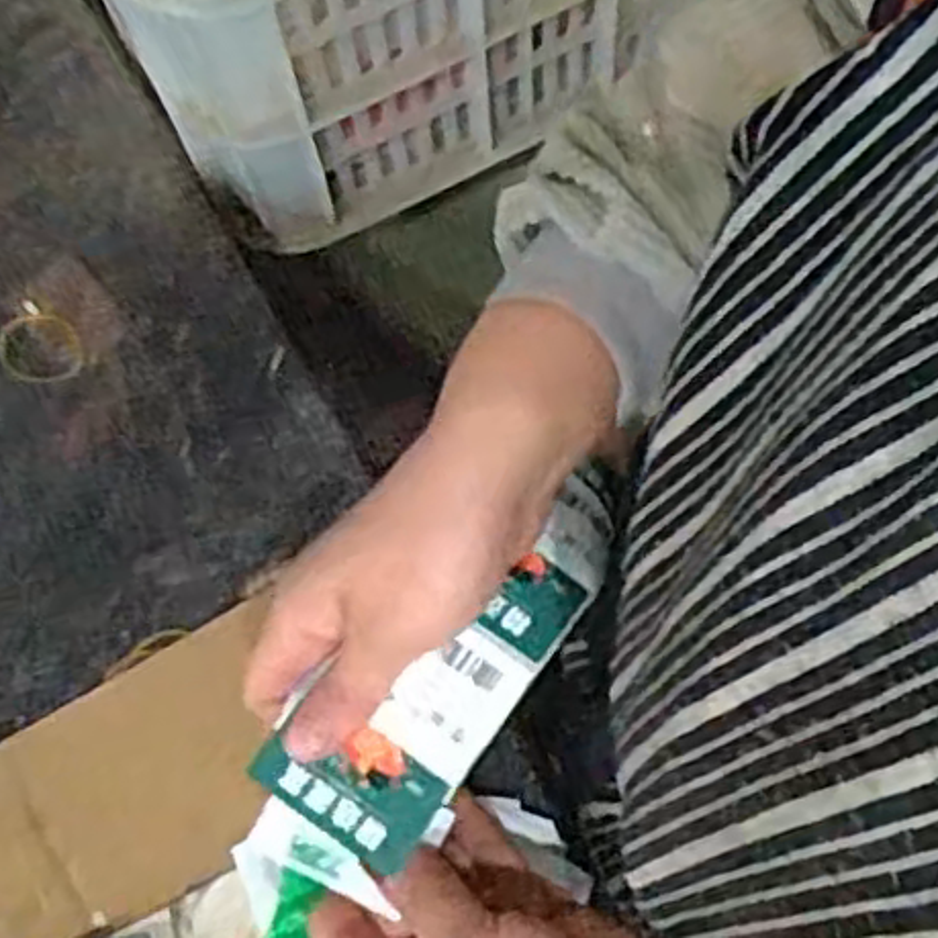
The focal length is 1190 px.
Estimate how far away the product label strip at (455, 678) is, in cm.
40.4
